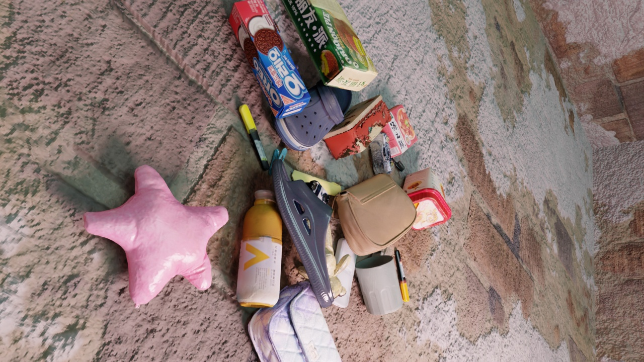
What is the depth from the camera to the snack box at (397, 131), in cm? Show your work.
Edge pixels: (389, 109), (406, 150)
Physical size across the view ≈ 10.9 cm
Apparent size = sqrt((406 - 389)^2 + (150 - 109)^2) = 44 px
Focal length ≈ 460 px
Depth = focal length * physical size / apparent size = 460 * 10.9 / 44 = 114.0 cm
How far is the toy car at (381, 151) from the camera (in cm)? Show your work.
Edge pixels: (381, 132), (387, 174)
Physical size across the view ≈ 10.0 cm
Apparent size = sqrt((387 - 381)^2 + (174 - 132)^2) = 42 px
Depth = focal length * physical size / apparent size = 460 * 10.0 / 42 = 109.5 cm
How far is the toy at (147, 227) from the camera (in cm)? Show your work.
Edge pixels: (135, 170), (210, 286)
Physical size across the view ≈ 18.5 cm
Apparent size = sqrt((210 - 135)^2 + (286 - 170)^2) = 138 px
Depth = focal length * physical size / apparent size = 460 * 18.5 / 138 = 61.7 cm
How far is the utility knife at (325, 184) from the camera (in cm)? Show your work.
Edge pixels: (291, 175), (341, 191)
Physical size across the view ≈ 10.6 cm
Apparent size = sqrt((341 - 291)^2 + (191 - 175)^2) = 52 px
Depth = focal length * physical size / apparent size = 460 * 10.6 / 52 = 93.8 cm
